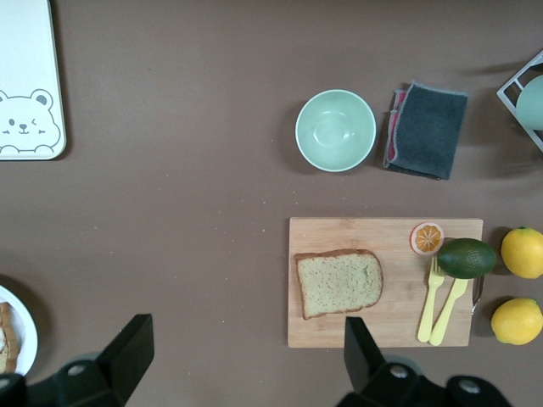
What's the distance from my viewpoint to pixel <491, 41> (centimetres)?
51.5 cm
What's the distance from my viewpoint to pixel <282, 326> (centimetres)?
59.6 cm
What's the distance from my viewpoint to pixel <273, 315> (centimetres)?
59.2 cm
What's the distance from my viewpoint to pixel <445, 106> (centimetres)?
51.6 cm
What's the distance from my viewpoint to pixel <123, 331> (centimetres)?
13.0 cm
